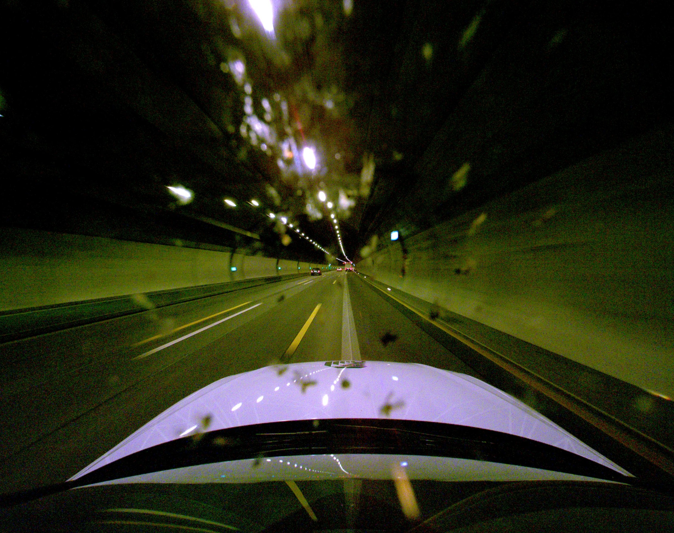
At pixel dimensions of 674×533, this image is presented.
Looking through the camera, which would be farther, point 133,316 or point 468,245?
point 133,316

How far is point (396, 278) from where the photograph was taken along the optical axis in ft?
56.7

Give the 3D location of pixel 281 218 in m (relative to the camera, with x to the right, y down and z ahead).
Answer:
(-6.94, -5.34, 29.14)

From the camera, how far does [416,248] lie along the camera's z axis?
12.8 m

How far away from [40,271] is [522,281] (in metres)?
16.5

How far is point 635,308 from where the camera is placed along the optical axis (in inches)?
124

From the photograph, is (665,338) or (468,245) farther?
(468,245)

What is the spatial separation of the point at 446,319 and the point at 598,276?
11.4 ft

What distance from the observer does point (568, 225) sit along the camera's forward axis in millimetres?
4175

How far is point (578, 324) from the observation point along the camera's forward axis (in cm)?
381

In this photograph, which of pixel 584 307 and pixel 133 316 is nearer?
pixel 584 307

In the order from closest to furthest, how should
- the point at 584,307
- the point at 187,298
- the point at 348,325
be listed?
the point at 584,307, the point at 348,325, the point at 187,298

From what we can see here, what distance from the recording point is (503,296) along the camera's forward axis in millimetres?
5713

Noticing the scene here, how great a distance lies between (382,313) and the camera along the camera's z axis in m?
8.25

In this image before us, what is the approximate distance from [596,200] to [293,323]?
6.46 m

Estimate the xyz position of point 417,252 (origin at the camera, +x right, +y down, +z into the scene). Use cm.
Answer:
(376, -60, 1248)

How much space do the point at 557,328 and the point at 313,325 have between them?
16.8ft

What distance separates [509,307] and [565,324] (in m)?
1.36

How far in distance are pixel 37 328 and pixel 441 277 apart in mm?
11422

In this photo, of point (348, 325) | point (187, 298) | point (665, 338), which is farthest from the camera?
point (187, 298)

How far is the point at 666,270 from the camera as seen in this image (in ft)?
9.50

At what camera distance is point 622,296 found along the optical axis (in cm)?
332

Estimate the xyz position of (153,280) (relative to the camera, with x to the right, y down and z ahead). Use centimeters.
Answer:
(-1189, 96, 1591)
